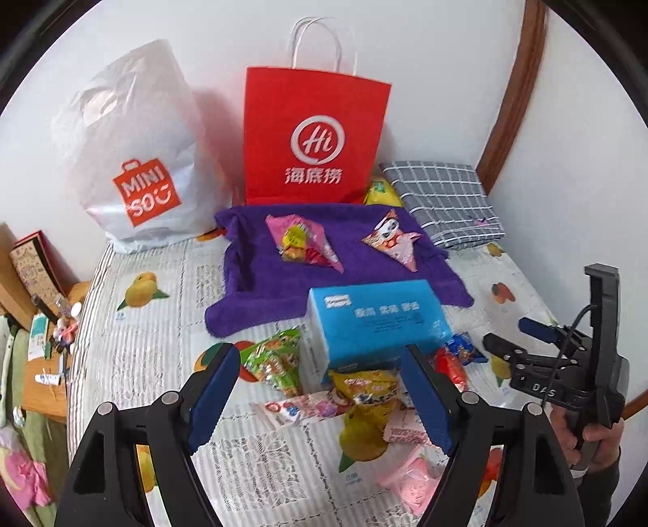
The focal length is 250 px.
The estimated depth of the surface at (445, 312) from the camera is 34.7 cm.
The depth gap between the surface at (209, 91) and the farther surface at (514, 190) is 23.6 cm.
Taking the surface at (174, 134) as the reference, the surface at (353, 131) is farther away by 11.2 cm.
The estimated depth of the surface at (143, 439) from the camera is 5.5 cm.
